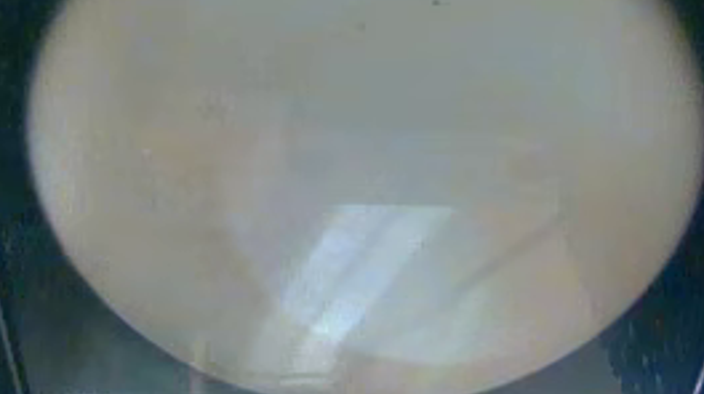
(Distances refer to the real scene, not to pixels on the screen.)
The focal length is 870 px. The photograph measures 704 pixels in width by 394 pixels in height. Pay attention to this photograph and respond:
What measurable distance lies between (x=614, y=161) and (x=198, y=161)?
3.6 cm

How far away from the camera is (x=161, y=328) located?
0.284 feet

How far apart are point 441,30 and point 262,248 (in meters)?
0.03

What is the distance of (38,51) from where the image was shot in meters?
0.07

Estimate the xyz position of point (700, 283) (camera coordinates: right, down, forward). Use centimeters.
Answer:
(3.3, 0.8, 8.2)

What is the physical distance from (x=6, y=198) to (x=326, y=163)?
0.095 ft

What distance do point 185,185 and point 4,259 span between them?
0.065 ft

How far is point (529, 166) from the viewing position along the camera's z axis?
0.08 metres

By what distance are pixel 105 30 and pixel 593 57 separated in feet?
0.13

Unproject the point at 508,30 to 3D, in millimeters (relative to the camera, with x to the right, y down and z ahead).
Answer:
(13, -13, 69)

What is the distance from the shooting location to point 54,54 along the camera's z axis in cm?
7.0

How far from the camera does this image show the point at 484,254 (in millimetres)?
81

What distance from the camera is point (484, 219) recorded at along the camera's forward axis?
0.08 m

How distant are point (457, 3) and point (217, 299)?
37mm

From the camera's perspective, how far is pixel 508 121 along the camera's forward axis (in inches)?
2.88

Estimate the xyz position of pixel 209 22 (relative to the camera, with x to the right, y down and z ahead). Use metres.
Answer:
(-0.011, -0.014, 0.068)

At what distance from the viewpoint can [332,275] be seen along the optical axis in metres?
0.08

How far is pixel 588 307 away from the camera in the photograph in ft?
0.28
